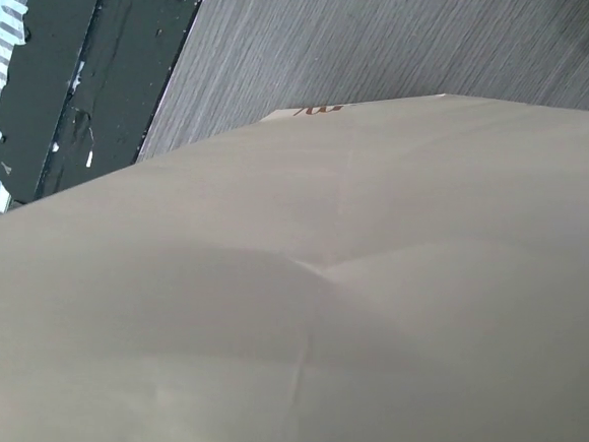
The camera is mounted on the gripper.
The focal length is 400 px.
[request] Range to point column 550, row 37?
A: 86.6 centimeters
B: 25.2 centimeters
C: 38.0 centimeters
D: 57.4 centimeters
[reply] B
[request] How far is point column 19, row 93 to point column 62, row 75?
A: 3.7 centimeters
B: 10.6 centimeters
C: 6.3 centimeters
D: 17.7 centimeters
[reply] A
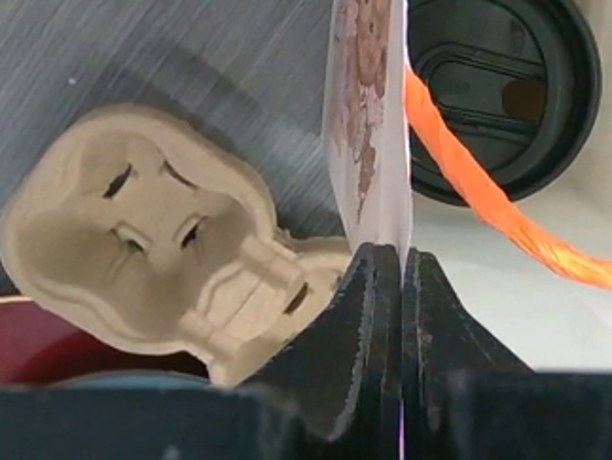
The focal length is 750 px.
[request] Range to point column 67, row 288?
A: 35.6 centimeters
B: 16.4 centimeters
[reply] A
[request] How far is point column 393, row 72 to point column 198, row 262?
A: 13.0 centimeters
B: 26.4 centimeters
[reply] B
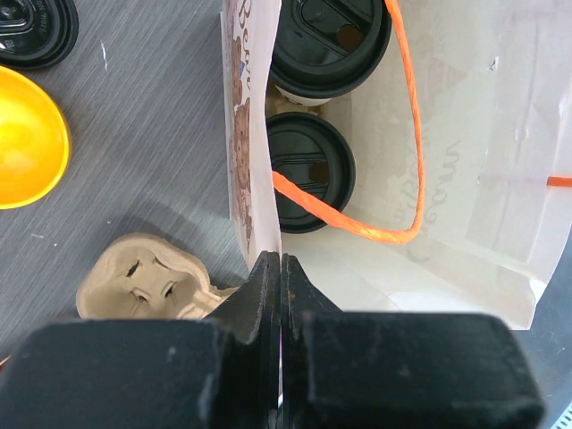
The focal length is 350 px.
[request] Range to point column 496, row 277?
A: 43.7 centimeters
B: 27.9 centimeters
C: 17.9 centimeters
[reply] C
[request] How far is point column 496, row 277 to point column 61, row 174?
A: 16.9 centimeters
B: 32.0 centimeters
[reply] B
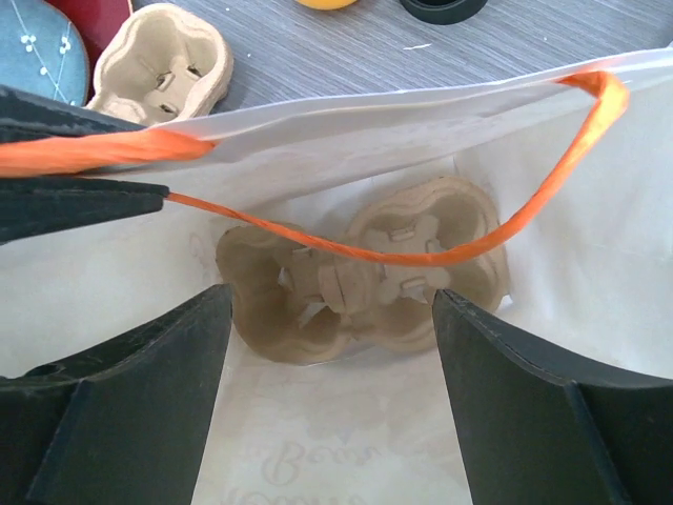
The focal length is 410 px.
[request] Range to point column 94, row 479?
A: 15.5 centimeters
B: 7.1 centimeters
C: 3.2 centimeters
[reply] B
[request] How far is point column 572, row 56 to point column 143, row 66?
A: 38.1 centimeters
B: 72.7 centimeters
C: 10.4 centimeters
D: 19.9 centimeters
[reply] A
